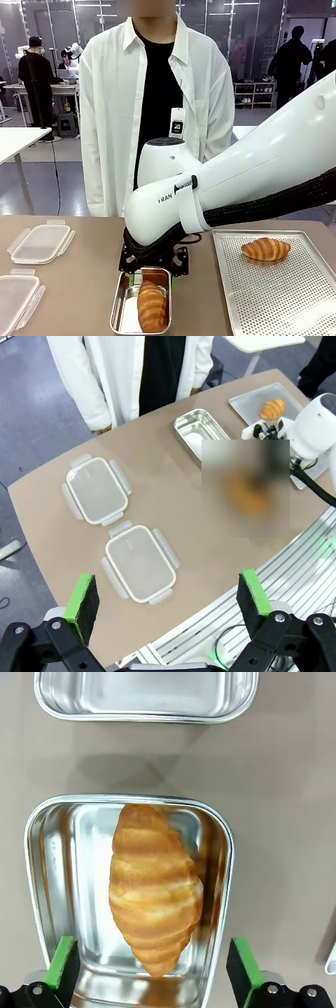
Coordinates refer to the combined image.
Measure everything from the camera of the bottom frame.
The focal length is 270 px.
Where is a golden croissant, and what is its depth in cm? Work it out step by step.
Pixel: (154, 887)
Opposite edges: (108, 891), (203, 891)
Apparent size = 203 - 108 = 95 px
Real size ≈ 6.6 cm
Depth = focal length × real size / apparent size = 270 × 6.6 / 95 = 18.8 cm
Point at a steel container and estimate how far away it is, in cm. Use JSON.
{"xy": [35, 881], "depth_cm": 16.6}
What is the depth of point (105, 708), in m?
0.17
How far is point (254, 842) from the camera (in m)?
0.20
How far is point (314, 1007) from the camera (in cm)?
6.9
